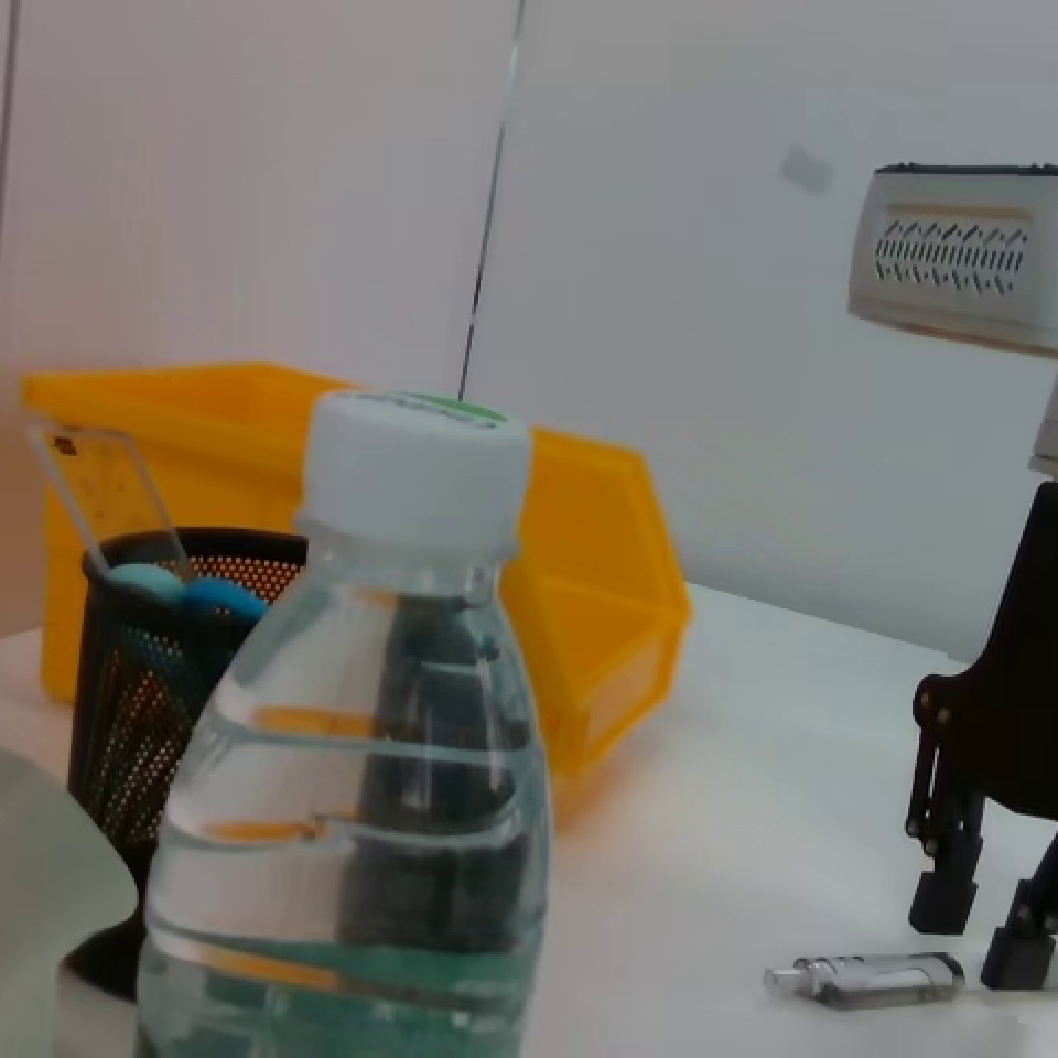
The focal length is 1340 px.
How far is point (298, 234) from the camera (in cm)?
66.6
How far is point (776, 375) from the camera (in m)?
0.83
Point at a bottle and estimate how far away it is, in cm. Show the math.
Position in the image: (349, 887)
Edge pixels: (201, 720), (538, 741)
Size in pixels = sqrt((538 - 201)^2 + (741 - 720)^2) = 338 px
Actual size: about 5.0 cm
Distance = focal length * actual size / size in pixels = 1340 * 5.0 / 338 = 19.8 cm
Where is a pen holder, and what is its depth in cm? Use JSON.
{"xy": [153, 660], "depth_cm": 31.8}
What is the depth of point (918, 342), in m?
0.81
